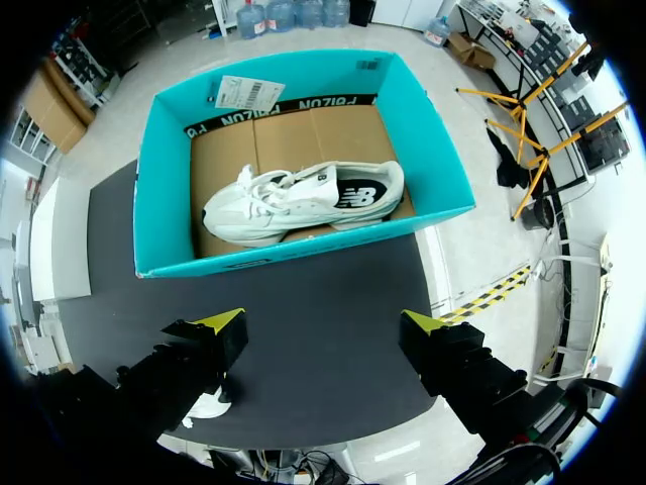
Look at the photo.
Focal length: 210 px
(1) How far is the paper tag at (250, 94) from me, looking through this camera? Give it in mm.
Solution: 290 mm
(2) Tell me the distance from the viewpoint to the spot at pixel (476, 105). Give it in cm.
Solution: 137.6 cm
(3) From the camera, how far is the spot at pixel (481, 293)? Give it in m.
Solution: 1.138 m
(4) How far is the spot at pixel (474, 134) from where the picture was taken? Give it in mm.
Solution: 1311 mm
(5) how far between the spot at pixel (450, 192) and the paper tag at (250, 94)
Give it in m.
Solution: 0.350 m
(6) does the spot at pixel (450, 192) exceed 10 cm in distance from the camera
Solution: yep
